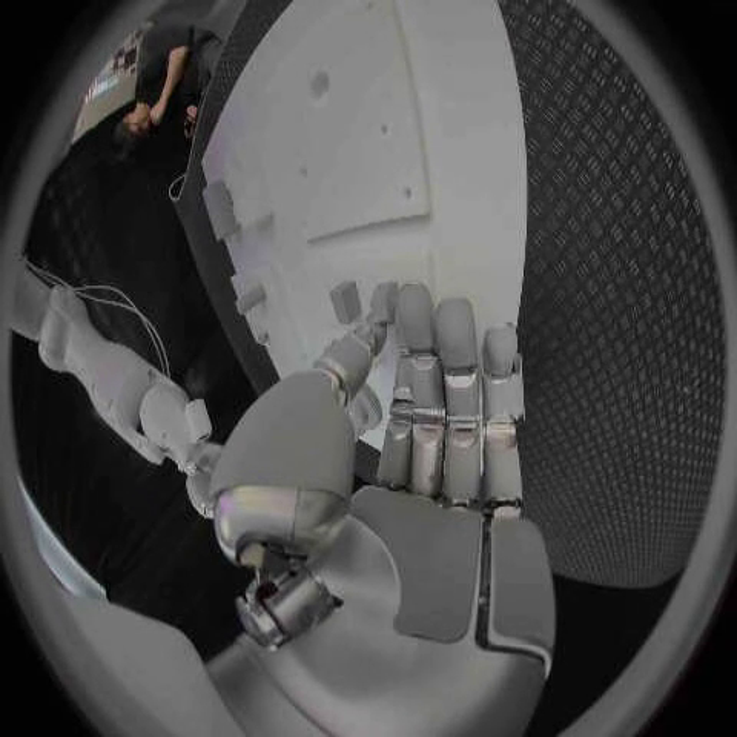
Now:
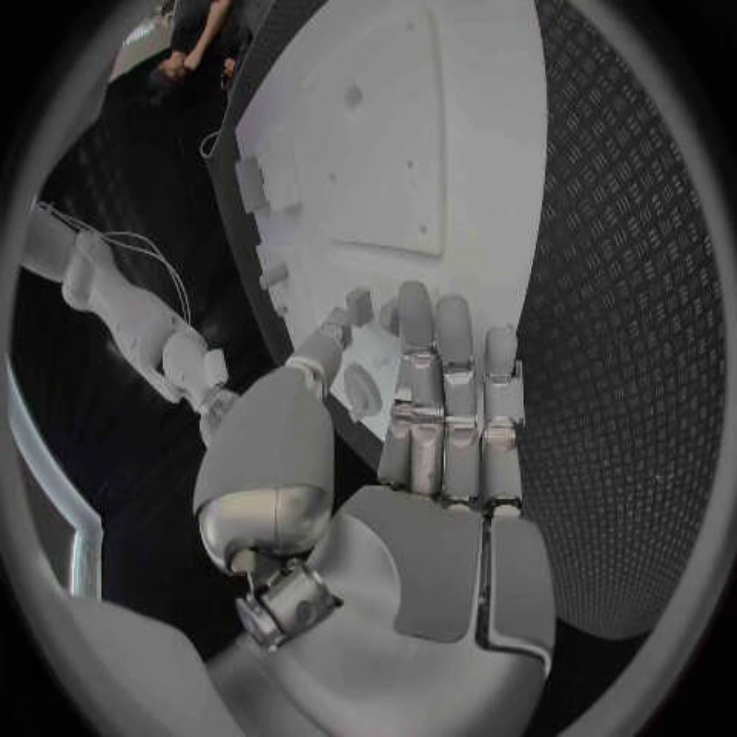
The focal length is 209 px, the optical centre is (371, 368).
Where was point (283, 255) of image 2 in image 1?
[258, 276]
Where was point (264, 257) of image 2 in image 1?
[239, 284]
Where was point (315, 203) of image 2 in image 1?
[287, 207]
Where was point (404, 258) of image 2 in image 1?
[389, 234]
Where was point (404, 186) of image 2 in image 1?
[381, 154]
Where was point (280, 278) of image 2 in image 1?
[256, 301]
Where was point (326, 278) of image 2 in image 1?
[306, 286]
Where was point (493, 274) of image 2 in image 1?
[487, 221]
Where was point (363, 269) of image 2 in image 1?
[345, 259]
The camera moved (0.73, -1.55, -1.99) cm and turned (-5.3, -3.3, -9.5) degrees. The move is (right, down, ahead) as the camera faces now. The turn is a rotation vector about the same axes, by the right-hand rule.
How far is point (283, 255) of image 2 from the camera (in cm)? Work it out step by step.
Same point in image 1: (258, 276)
Lens distortion: too large to triangulate
Depth ≈ 23.5 cm
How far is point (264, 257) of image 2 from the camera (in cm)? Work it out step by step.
Same point in image 1: (239, 284)
Lens distortion: too large to triangulate
Depth ≈ 28.3 cm
